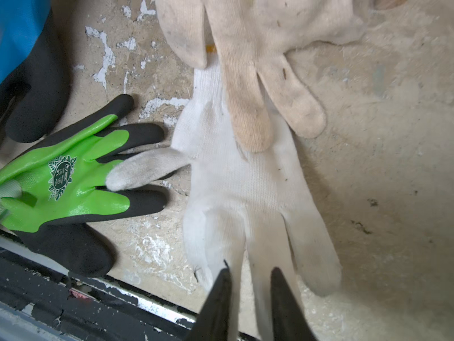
the white knit glove seen at column 258, row 29 forward offset from the gripper tips along the tool axis:
106 mm.
in-hand camera vertical offset from the gripper's centerline to the white knit glove seen at column 258, row 29:
111 mm up.
